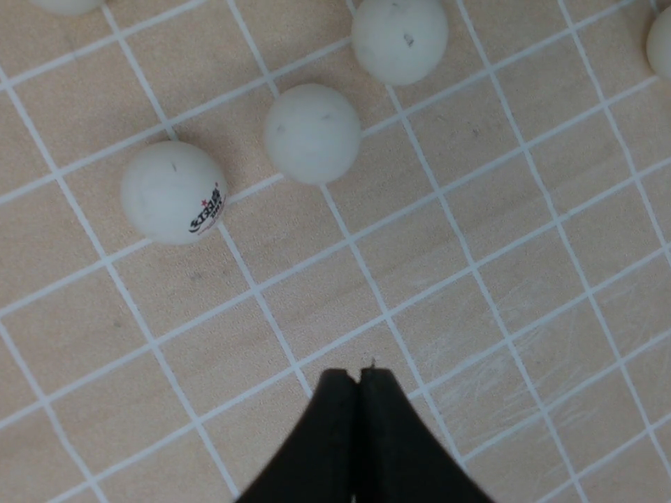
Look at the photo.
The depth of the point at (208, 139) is 0.270 m.
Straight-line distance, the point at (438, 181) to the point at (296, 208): 0.068 m.
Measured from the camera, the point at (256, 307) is 0.275 m away.
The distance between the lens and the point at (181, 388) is 0.269 m.
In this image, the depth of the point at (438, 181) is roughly 0.292 m.
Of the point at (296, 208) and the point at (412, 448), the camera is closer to the point at (412, 448).
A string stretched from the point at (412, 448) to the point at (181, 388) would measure 0.201 m.
